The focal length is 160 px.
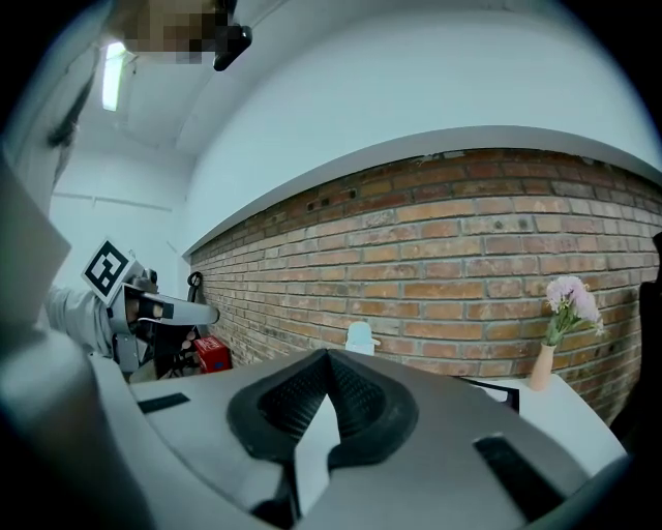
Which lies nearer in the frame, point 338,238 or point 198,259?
point 338,238

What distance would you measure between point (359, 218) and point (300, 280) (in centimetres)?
34.2

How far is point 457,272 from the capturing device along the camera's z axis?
357 millimetres

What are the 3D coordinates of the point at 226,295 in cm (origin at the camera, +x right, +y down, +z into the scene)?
(-81.4, 21.4, 106.1)

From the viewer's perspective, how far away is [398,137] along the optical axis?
31.3 cm

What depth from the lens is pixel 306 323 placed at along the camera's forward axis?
62.1 centimetres

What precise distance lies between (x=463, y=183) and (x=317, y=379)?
570 millimetres

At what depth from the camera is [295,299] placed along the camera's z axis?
659 millimetres

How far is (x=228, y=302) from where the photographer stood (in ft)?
3.397

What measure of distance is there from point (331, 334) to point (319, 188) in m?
0.589

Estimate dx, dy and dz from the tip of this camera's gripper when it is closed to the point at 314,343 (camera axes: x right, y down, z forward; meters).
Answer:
(-0.060, 0.254, 0.490)

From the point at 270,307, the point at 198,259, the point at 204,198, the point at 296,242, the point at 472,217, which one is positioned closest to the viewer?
the point at 472,217

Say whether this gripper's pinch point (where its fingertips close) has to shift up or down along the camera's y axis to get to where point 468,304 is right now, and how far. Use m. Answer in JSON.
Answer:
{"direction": "down", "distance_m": 0.047}

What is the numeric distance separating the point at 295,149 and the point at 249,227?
1.921ft

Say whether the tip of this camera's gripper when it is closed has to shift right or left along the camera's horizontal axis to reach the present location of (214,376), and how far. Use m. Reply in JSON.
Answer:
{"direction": "left", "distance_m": 0.054}

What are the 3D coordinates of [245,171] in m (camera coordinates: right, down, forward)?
(-0.447, -0.503, 0.676)

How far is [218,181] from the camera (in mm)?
905

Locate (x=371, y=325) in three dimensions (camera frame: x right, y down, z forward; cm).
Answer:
(13.1, 18.7, 47.9)

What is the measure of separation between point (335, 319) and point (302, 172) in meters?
0.527

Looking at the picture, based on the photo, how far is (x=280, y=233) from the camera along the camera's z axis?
28.67 inches

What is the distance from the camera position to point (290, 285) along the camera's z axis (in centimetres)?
67.9

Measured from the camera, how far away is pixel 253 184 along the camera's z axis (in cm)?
62.3

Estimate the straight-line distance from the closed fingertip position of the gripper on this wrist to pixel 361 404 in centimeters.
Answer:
4.9

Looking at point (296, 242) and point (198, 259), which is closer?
point (296, 242)

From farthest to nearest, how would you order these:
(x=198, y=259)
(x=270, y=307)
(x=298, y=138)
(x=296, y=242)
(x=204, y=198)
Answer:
(x=198, y=259)
(x=204, y=198)
(x=270, y=307)
(x=296, y=242)
(x=298, y=138)

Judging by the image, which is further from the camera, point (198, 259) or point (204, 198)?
point (198, 259)

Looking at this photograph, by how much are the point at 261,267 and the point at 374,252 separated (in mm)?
613
